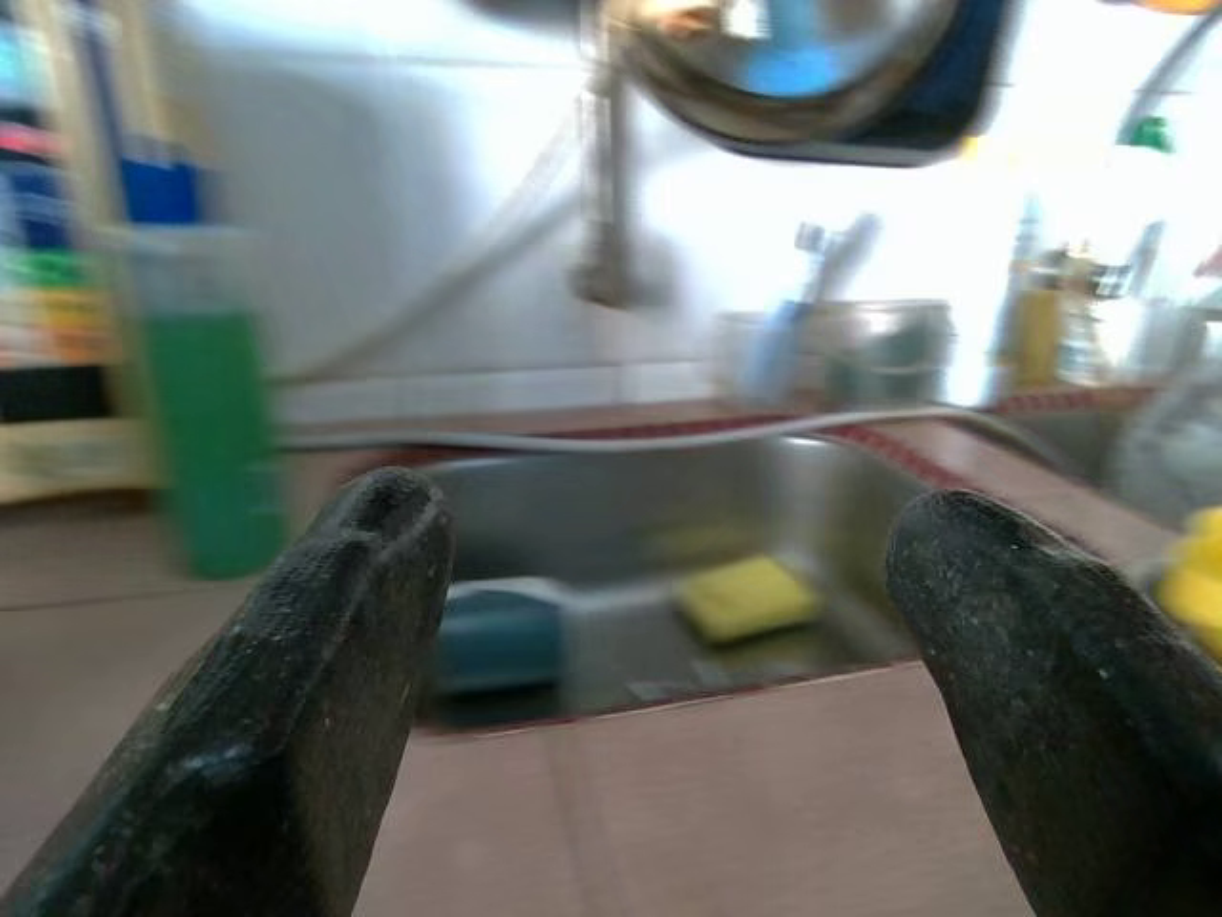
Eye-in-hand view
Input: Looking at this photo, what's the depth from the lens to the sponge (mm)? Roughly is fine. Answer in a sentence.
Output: The sponge appears at a camera distance of 635 mm.
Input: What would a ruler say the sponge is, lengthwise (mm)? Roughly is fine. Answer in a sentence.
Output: A ruler laid along the sponge would read about 117 mm.
